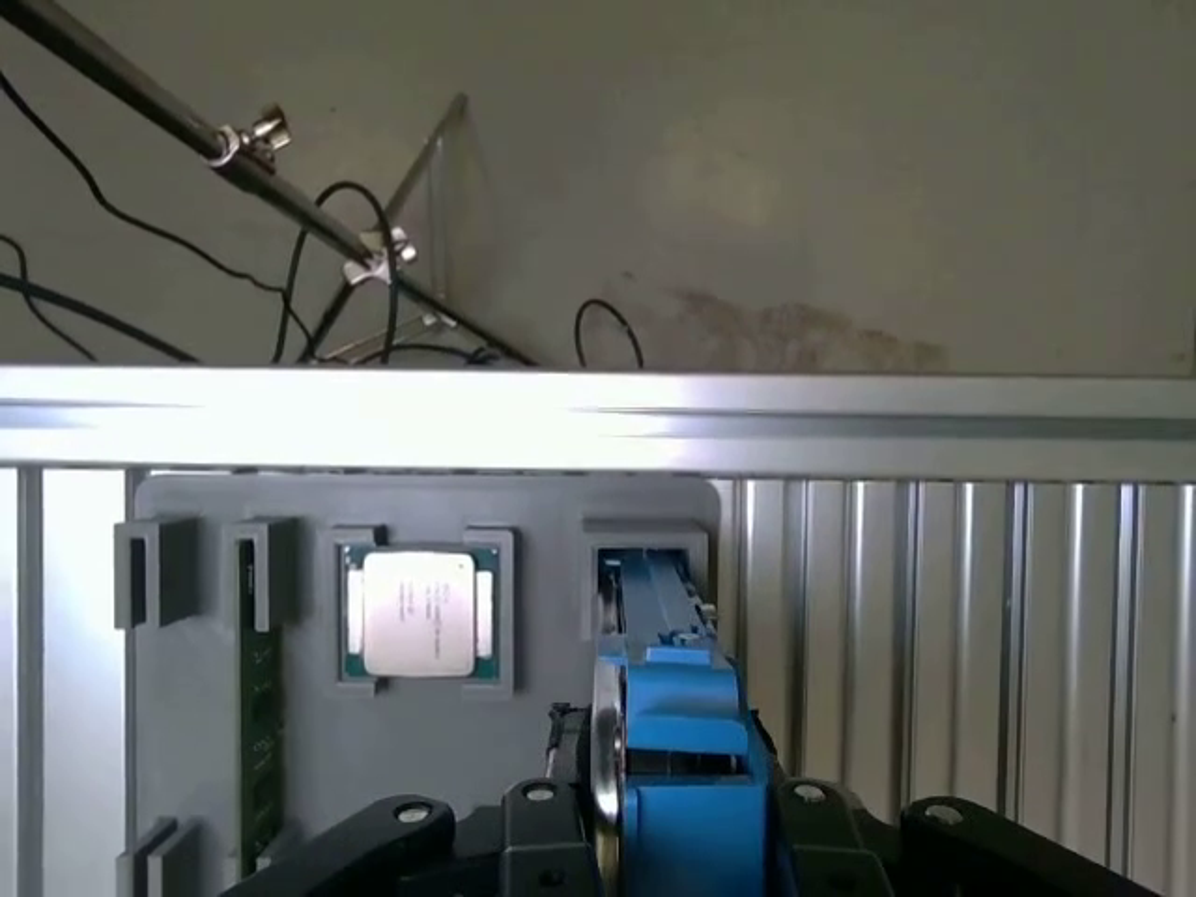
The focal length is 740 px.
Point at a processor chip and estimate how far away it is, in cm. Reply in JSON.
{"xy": [421, 630], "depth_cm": 24.7}
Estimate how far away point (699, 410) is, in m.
0.266
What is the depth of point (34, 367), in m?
0.267
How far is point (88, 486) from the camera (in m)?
0.267
